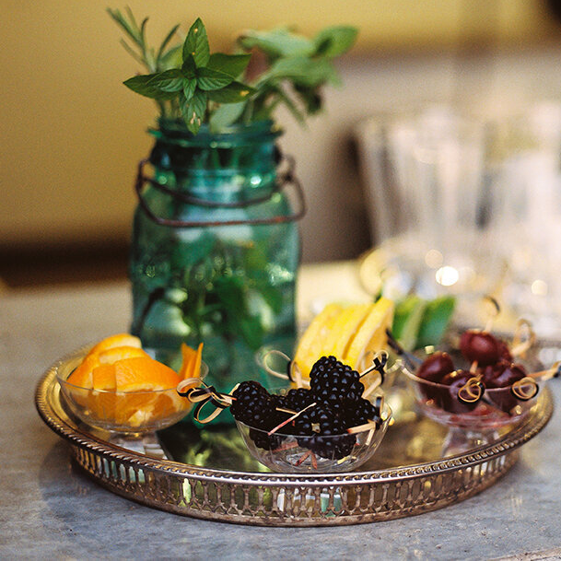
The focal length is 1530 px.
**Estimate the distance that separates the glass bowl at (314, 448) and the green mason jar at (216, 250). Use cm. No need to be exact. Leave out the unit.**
18

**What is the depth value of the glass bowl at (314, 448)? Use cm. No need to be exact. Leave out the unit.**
88

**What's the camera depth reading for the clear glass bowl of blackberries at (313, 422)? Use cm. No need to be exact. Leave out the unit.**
87

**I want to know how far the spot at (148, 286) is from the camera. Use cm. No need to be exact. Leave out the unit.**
101

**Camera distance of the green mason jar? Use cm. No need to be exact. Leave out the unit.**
100

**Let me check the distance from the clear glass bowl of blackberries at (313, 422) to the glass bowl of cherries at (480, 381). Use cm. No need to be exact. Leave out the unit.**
13

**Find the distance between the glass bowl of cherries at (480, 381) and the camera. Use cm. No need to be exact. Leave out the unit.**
95

